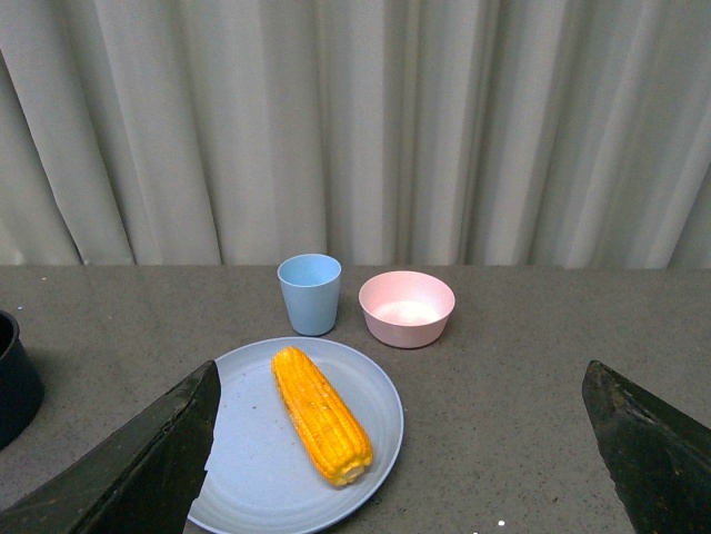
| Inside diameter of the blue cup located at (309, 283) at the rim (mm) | 71 mm |
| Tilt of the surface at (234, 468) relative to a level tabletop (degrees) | 3° |
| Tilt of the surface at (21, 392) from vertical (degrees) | 2° |
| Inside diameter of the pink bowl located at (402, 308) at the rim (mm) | 118 mm |
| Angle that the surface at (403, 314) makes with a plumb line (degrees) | 82° |
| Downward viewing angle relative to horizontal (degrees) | 29° |
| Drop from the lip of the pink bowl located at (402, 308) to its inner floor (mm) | 41 mm |
